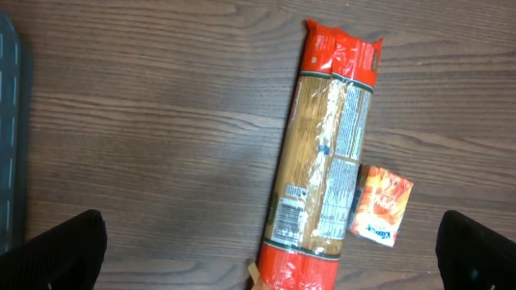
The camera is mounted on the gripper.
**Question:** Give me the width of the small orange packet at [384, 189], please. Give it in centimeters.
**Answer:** 5.5 cm

